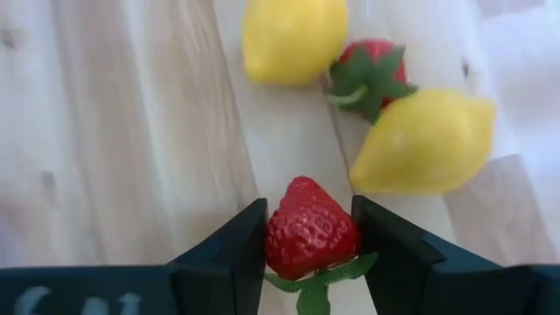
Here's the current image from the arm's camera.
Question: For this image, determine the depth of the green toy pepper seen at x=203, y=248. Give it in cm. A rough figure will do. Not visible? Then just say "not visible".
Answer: not visible

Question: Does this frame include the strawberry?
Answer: Yes

